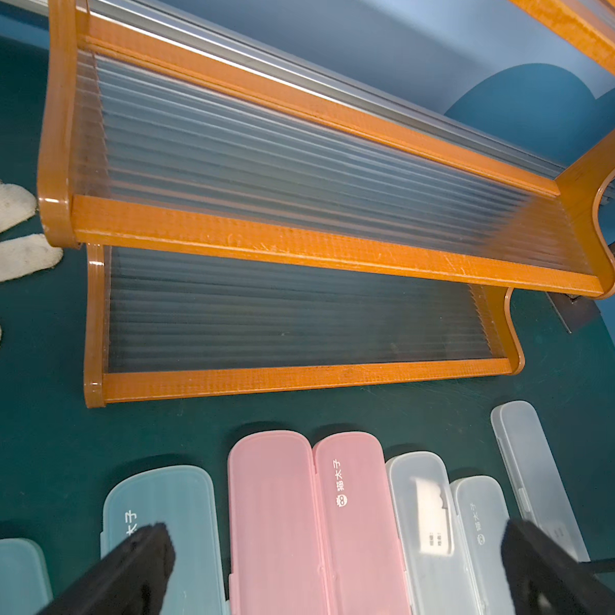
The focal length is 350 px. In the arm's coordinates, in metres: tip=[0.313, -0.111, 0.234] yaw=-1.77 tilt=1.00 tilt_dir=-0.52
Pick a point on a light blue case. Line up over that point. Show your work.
Light blue case: at (166, 495)
Spot straight below the gripper: (216, 516)
Gap right in the picture ≈ -0.038 m
Gap up in the picture ≈ 0.013 m
Picture right, in the arm's axes = (cos(yaw), sin(yaw)) = (cos(-1.77), sin(-1.77)) = (-0.198, -0.980)
Picture up, in the arm's axes = (-sin(yaw), cos(yaw)) = (0.980, -0.198)
Move = gap right · picture right + gap up · picture up = -0.038 · (-0.198, -0.980) + 0.013 · (0.980, -0.198) = (0.020, 0.035) m
Goal = tip + move = (0.313, -0.111) + (0.020, 0.035) = (0.333, -0.076) m
Distance to move = √(0.020² + 0.035²) = 0.040 m
Lined up before the move (within 0.02 m)? 0.040 ≥ 0.02, so no
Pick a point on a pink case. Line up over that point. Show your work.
Pink case: at (318, 560)
Spot straight below the gripper: (216, 516)
Gap right in the picture ≈ 0.086 m
Gap up in the picture ≈ -0.031 m
Picture right, in the arm's axes = (cos(yaw), sin(yaw)) = (cos(-1.77), sin(-1.77)) = (-0.198, -0.980)
Picture up, in the arm's axes = (-sin(yaw), cos(yaw)) = (0.980, -0.198)
Move = gap right · picture right + gap up · picture up = 0.086 · (-0.198, -0.980) + (-0.031) · (0.980, -0.198) = (-0.047, -0.078) m
Goal = tip + move = (0.313, -0.111) + (-0.047, -0.078) = (0.266, -0.189) m
Distance to move = √((-0.047)² + (-0.078)²) = 0.091 m
Lined up before the move (within 0.02 m)? 0.091 ≥ 0.02, so no
